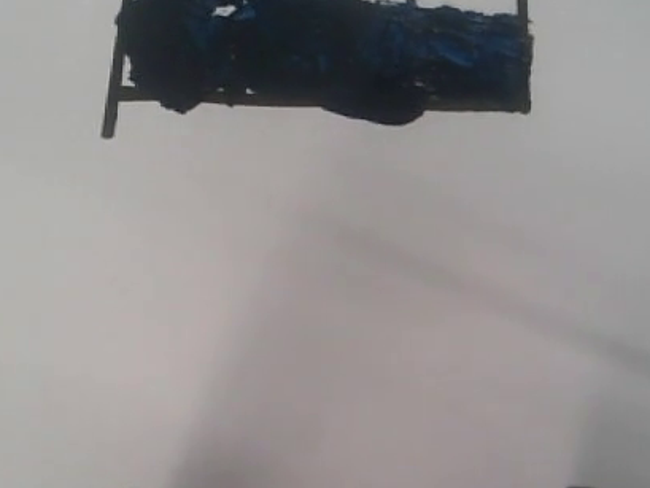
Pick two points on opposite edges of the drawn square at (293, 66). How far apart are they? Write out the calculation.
Actual span ≈ 8.4 cm
Endpoints: (112, 66), (531, 66)
Span in pixels = 531 − 112 = 419 px
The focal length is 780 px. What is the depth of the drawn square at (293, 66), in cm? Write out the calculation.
Depth = focal length × actual span / span in pixels = 780 × 8.4 / 419 = 15.6 cm
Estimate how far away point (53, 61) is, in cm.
16.1
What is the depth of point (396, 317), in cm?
14.1
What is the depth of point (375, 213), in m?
0.147
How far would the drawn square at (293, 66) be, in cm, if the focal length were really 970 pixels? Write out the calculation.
Depth = focal length × actual span / span in pixels = 970 × 8.4 / 419 = 19.4 cm
